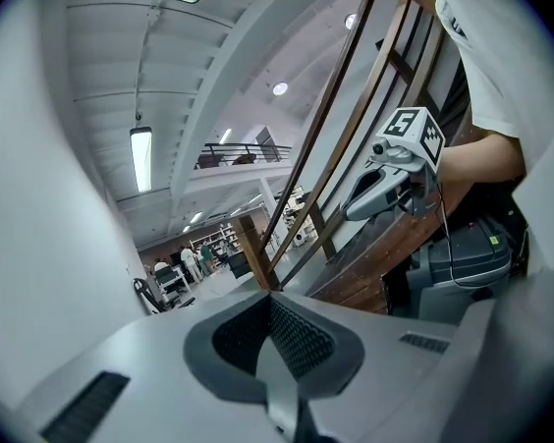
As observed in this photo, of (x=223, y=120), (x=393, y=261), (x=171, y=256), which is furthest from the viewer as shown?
(x=171, y=256)

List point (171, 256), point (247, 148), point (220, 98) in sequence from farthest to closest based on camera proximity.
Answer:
point (171, 256) > point (247, 148) > point (220, 98)

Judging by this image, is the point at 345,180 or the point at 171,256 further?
the point at 171,256

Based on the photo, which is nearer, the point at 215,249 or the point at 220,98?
the point at 220,98

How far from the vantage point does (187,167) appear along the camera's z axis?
205.4cm

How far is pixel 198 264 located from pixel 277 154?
544.9 cm

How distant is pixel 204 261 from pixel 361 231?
5.576 meters

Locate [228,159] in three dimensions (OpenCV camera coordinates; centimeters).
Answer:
(-146.8, -189.7, 418.0)

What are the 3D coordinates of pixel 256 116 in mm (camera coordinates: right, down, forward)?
(-621, -3434, 4203)

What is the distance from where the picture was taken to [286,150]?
580.4cm

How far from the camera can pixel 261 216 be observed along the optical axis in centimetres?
595.1

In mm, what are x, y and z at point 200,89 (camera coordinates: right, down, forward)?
(-735, -1312, 1064)

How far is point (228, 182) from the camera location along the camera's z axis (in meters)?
3.690

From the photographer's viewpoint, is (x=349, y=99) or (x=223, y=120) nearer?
(x=349, y=99)

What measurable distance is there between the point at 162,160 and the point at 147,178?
58.0 centimetres

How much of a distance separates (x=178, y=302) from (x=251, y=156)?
4.587m

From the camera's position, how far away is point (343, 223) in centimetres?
232.8

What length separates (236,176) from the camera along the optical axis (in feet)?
12.747

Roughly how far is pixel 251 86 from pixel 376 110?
3675 millimetres

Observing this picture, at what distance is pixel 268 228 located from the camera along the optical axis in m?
1.244

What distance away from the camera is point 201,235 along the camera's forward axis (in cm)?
594.7

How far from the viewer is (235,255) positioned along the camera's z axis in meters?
3.603

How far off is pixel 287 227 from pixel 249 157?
2647 millimetres
